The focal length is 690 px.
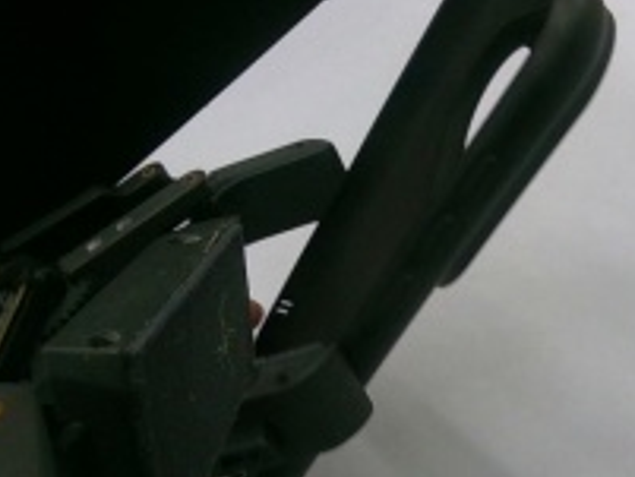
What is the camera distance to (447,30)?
0.17m

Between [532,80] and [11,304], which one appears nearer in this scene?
[532,80]

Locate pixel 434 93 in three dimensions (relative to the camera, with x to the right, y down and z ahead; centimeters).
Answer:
(3.0, -3.7, 17.3)

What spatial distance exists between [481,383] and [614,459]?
61 millimetres

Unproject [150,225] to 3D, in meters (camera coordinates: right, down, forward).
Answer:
(-0.047, -0.003, 0.208)

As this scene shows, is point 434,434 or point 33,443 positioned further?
point 434,434

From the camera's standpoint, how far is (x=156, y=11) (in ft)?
3.11

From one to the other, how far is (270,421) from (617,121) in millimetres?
245

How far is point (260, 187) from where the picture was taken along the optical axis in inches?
8.24

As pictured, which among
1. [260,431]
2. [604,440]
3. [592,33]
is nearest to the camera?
[592,33]

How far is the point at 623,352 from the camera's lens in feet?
0.77

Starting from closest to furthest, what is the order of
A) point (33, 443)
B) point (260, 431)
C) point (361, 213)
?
point (33, 443) → point (260, 431) → point (361, 213)

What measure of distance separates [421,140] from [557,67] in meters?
0.07

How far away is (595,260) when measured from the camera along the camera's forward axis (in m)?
0.27

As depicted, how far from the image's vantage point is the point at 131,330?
2.99 inches

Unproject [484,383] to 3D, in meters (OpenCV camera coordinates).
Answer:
(0.065, 0.056, 0.259)

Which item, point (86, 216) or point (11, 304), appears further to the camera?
point (86, 216)

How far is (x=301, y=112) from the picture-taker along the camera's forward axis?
454 millimetres

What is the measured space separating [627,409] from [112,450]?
19.8 cm

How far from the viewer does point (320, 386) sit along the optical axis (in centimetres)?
13.4

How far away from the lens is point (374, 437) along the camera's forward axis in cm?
27.1
